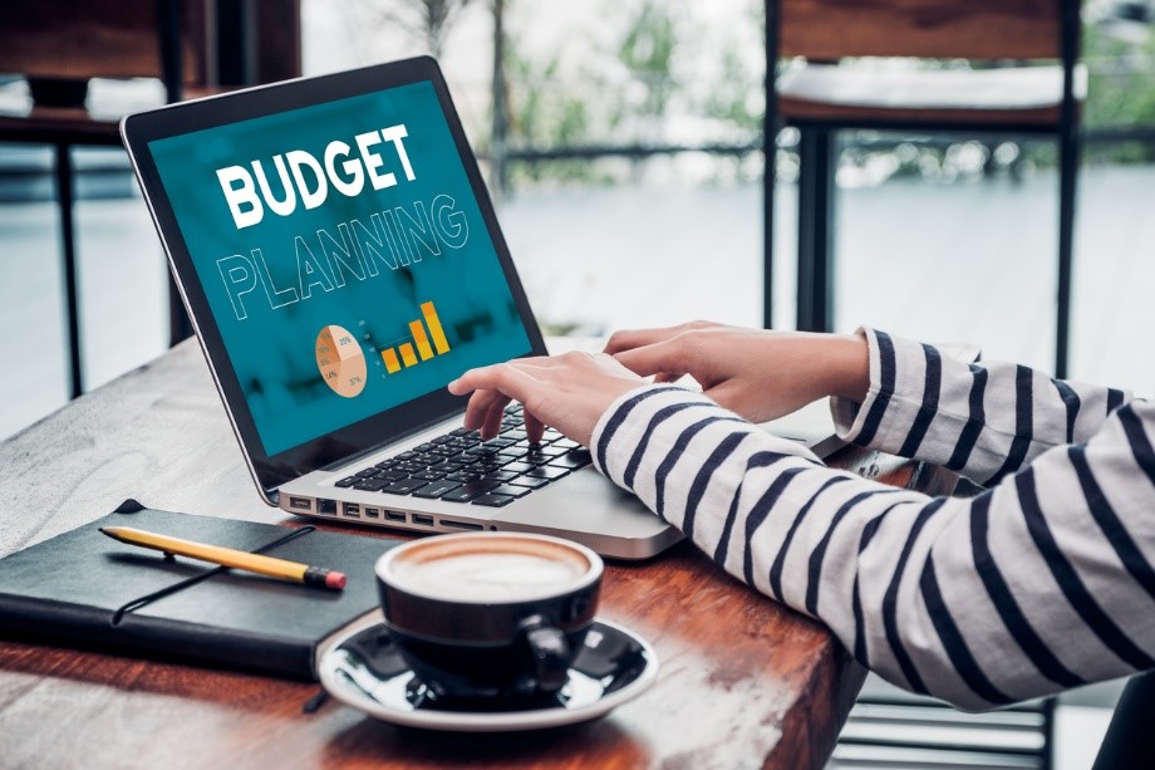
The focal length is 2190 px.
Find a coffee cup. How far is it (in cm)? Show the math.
Position in the image: (488, 611)
Edges: (383, 611), (594, 611)
Apparent span = 594 - 383 = 211 px
Real span ≈ 9.2 cm
Distance from the camera = focal length · real span / apparent span = 2190 · 9.2 / 211 = 95.5 cm
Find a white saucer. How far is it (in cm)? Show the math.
Position in the image: (398, 704)
Edges: (320, 678), (652, 683)
Apparent span = √((652 - 320)² + (683 - 678)²) = 332 px
Real span ≈ 14.6 cm
Distance from the camera = focal length · real span / apparent span = 2190 · 14.6 / 332 = 96.3 cm
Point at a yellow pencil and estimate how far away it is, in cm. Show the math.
Position in the image: (229, 557)
Edges: (101, 529), (344, 582)
Apparent span = √((344 - 101)² + (582 - 529)²) = 249 px
Real span ≈ 12.3 cm
Distance from the camera = focal length · real span / apparent span = 2190 · 12.3 / 249 = 108.2 cm
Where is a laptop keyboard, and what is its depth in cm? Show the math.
Position in the image: (475, 465)
Edges: (337, 482), (588, 452)
Apparent span = √((588 - 337)² + (482 - 452)²) = 253 px
Real span ≈ 14.7 cm
Distance from the camera = focal length · real span / apparent span = 2190 · 14.7 / 253 = 127.2 cm
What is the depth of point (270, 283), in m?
1.288
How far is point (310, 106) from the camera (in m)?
1.349
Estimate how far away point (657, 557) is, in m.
1.167
